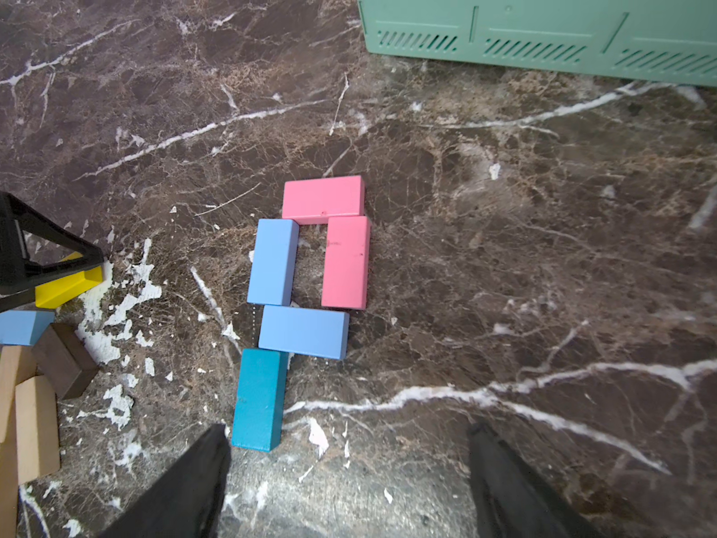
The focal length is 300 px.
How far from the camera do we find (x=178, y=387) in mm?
233

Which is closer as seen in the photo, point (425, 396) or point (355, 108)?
point (425, 396)

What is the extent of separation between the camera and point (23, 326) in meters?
0.259

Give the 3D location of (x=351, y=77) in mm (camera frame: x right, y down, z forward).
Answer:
(-7, -151, 256)

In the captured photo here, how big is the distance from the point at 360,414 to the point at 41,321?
0.302 meters

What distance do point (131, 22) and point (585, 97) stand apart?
45.9cm

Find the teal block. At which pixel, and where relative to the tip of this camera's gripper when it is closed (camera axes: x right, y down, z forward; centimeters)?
[258, 400], offset (-6.5, 3.2, 10.7)

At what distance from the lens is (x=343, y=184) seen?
0.722 feet

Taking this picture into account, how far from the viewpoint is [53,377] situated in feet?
0.790

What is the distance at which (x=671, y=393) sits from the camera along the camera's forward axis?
0.171m

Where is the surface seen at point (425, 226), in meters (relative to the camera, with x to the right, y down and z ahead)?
(0.047, -0.028, 0.218)

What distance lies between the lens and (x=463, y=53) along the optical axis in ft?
0.747

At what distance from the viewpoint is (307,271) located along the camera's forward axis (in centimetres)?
23.0

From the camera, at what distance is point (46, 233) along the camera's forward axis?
224 mm

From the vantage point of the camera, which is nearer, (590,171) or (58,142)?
(590,171)

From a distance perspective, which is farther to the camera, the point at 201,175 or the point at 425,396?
the point at 201,175

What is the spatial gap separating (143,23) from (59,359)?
0.342 m

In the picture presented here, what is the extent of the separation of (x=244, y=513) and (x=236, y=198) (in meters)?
0.222
